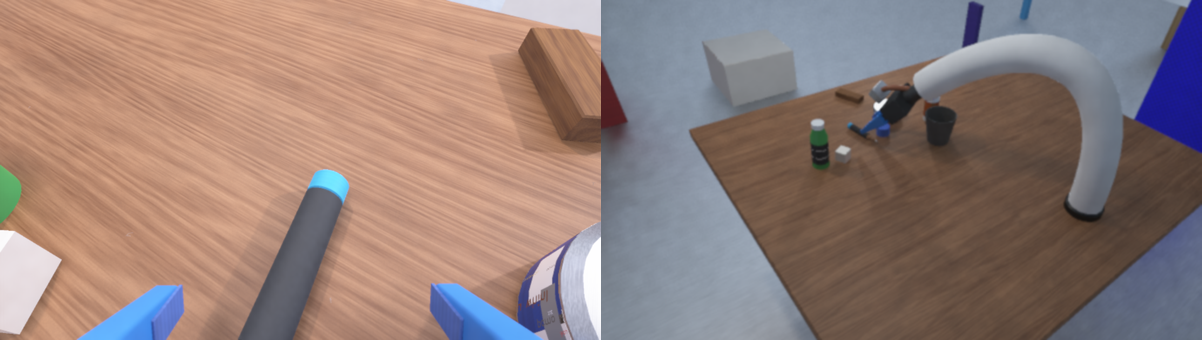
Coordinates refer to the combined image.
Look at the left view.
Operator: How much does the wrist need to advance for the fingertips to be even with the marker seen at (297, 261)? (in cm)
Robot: About 2.6 cm along the axis.
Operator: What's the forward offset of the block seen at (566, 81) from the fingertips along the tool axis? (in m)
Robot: Close to 0.098 m.
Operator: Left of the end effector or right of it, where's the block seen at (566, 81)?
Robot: That's right.
